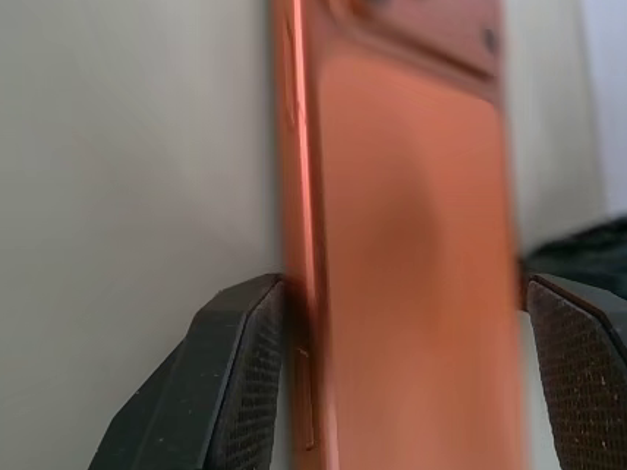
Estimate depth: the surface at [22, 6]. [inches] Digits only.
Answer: 3
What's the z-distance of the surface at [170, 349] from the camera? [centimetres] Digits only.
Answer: 8
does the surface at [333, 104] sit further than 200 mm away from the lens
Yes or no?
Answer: No.
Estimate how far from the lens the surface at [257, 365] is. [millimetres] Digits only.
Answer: 83
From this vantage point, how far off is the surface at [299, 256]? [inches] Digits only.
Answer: 4
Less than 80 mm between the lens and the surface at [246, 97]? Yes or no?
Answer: No.
